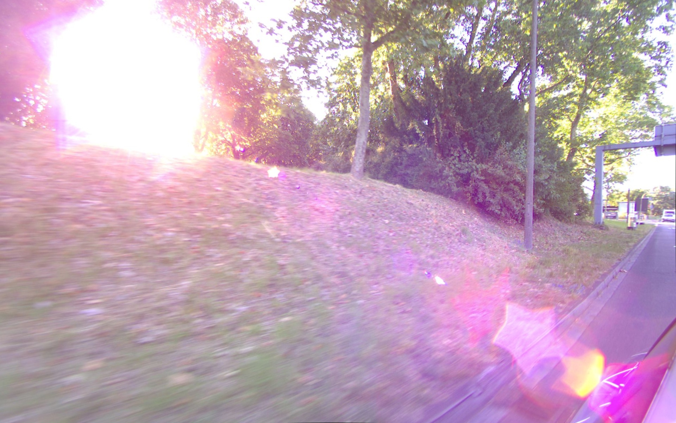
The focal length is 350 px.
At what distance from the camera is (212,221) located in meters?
5.95

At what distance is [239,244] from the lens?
5541mm

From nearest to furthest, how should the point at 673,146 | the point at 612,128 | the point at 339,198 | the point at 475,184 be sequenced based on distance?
the point at 339,198, the point at 475,184, the point at 673,146, the point at 612,128

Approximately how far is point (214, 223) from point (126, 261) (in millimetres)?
1670

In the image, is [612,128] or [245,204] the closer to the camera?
[245,204]

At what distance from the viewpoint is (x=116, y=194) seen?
5.69 m

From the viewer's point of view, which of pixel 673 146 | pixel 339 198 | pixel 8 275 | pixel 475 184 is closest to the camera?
pixel 8 275

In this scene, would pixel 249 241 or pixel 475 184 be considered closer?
pixel 249 241

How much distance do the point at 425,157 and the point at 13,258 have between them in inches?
509

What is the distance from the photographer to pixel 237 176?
323 inches

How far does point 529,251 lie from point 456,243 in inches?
102

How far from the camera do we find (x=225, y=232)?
569 cm

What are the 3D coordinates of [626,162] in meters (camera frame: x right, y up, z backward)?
(33.03, 4.83, -39.37)

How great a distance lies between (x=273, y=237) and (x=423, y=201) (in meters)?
6.93

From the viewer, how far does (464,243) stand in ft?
31.1

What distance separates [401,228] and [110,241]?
6240 millimetres

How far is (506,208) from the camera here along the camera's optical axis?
560 inches

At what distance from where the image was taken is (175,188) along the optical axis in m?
6.58

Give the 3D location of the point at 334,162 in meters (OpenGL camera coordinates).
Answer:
(0.05, 2.40, -19.38)

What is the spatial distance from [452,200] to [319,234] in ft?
28.3

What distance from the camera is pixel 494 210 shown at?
539 inches

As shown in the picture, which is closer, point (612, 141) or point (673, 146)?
point (673, 146)

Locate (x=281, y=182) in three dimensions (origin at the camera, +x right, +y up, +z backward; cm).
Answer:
(-132, 61, -881)
